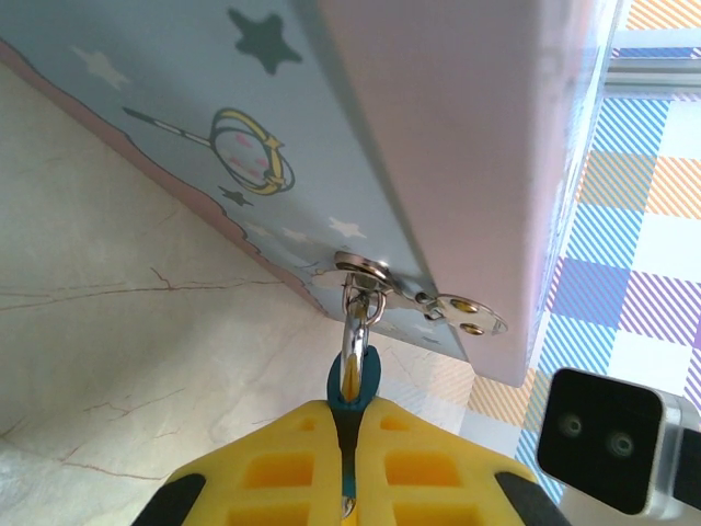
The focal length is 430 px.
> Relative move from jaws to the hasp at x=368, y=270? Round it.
right by 0 cm / up by 4 cm / forward by 0 cm
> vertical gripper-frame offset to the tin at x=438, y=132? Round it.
up by 7 cm
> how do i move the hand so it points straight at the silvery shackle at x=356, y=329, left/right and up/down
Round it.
right by 0 cm / up by 2 cm
